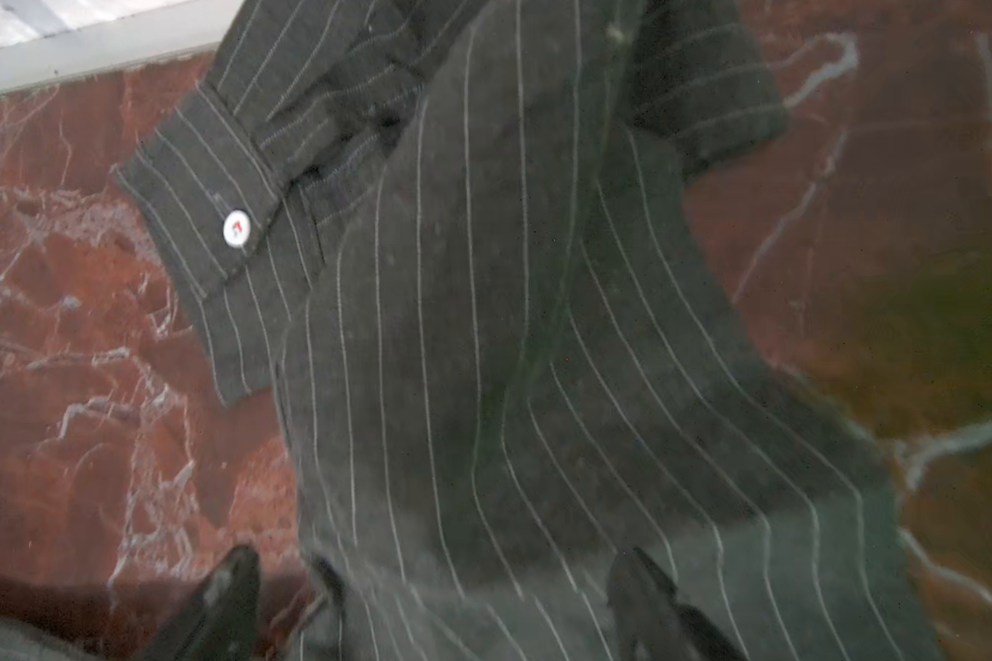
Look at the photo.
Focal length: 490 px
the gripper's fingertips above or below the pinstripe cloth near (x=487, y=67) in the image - Below.
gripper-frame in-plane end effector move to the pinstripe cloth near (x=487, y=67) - 1 centimetre right, then 8 centimetres up.
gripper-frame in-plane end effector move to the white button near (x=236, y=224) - 7 centimetres left, then 3 centimetres up.
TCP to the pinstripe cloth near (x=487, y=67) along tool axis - 5 centimetres.
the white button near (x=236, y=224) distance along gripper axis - 11 centimetres.
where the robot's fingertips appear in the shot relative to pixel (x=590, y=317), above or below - Below.
